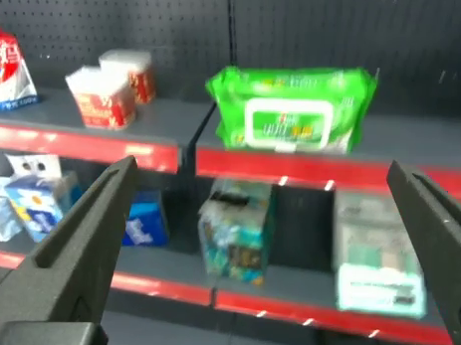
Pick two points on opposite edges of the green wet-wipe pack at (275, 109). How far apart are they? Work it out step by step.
Physical size ≈ 19.6 cm
Edges: (219, 108), (365, 111)
Size in the image = √((365 - 219)² + (111 - 108)²) = 146 px
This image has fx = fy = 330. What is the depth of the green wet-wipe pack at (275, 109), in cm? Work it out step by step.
Depth = focal length · physical size / size in the image = 330 · 19.6 / 146 = 44.3 cm
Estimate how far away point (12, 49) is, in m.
0.54
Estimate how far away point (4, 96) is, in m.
0.57
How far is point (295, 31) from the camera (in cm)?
65.2
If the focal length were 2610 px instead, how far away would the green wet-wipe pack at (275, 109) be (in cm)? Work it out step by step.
Depth = focal length · physical size / size in the image = 2610 · 19.6 / 146 = 350.4 cm
